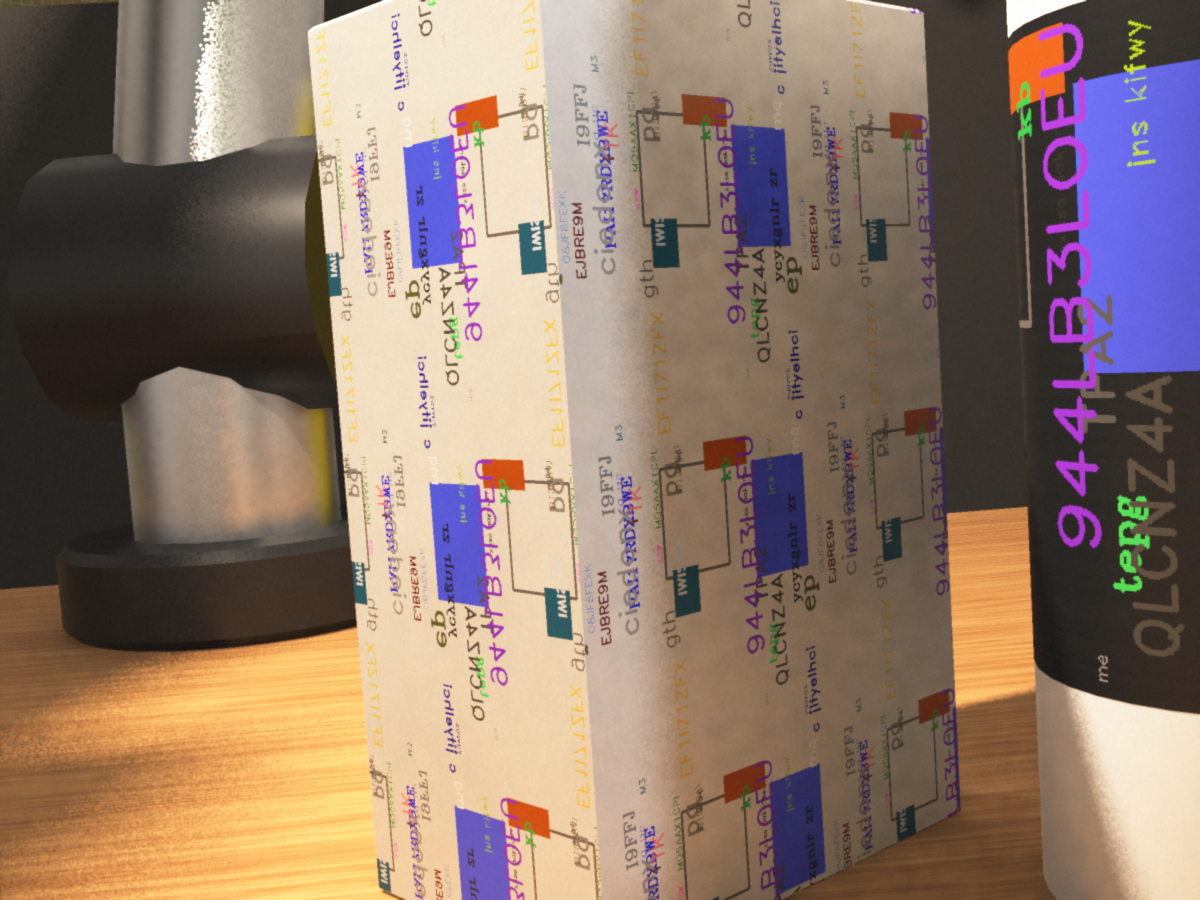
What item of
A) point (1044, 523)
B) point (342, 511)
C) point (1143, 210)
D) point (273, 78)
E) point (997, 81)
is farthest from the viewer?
point (997, 81)

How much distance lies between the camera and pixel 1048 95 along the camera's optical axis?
0.753 ft

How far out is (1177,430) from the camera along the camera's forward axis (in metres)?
0.216

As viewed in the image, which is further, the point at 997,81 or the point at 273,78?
the point at 997,81

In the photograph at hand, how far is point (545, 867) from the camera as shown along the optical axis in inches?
9.29

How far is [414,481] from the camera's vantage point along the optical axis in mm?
251

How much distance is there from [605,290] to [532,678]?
0.210 feet

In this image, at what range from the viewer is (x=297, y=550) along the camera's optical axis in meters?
0.514

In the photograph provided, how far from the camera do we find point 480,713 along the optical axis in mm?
244

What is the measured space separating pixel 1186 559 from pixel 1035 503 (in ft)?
0.110

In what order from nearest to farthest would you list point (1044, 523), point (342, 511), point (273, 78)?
point (1044, 523) → point (273, 78) → point (342, 511)

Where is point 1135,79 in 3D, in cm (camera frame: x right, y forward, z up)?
(8.0, 21.5, 5.6)

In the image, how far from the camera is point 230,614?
0.506m

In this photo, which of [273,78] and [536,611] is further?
[273,78]

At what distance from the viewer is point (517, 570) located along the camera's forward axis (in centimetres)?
23.3

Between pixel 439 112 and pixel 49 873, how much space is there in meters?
0.179

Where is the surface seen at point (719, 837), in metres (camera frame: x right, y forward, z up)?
(0.020, 0.245, -0.066)

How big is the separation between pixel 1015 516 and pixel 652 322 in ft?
1.651

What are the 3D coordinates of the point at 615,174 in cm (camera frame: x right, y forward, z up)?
(0.2, 22.5, 4.3)

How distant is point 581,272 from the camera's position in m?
0.221

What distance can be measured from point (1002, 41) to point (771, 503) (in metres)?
0.825

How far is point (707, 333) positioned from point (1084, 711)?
0.088 m
